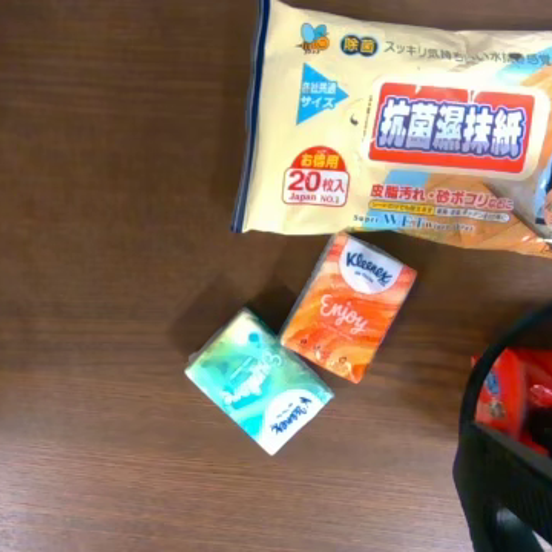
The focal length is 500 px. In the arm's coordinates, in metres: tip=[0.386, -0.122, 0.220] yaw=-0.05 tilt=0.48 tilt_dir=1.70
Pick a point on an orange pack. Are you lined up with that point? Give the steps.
Orange pack: pixel (354, 293)
Where the gripper would land: (243, 338)
Gap right in the picture ~ 0.064 m
Gap up in the picture ~ 0.026 m
Picture right, in the arm's axes = (cos(yaw), sin(yaw)) = (cos(-0.05), sin(-0.05)) = (0.999, -0.050)
Picture up, in the arm's axes = (-sin(yaw), cos(yaw)) = (0.050, 0.999)
Move = gap right * picture right + gap up * picture up = 0.064 * (0.999, -0.050) + 0.026 * (0.050, 0.999) = (0.065, 0.023) m
New position = tip + move = (0.386, -0.122) + (0.065, 0.023) = (0.451, -0.099) m
Length of the move = sqrt(0.065**2 + 0.023**2) = 0.069 m
Lined up (within 0.02 m)? 0.069 >= 0.02, so no
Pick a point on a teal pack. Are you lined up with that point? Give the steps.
Teal pack: pixel (252, 376)
Where the gripper would land: (243, 338)
Gap right in the picture ~ 0.005 m
Gap up in the picture ~ -0.023 m
Picture right, in the arm's axes = (cos(yaw), sin(yaw)) = (cos(-0.05), sin(-0.05)) = (0.999, -0.050)
Picture up, in the arm's axes = (-sin(yaw), cos(yaw)) = (0.050, 0.999)
Move = gap right * picture right + gap up * picture up = 0.005 * (0.999, -0.050) + (-0.023) * (0.050, 0.999) = (0.004, -0.023) m
New position = tip + move = (0.386, -0.122) + (0.004, -0.023) = (0.390, -0.145) m
Length of the move = sqrt(0.004**2 + (-0.023)**2) = 0.023 m
Lined up (within 0.02 m)? 0.023 >= 0.02, so no
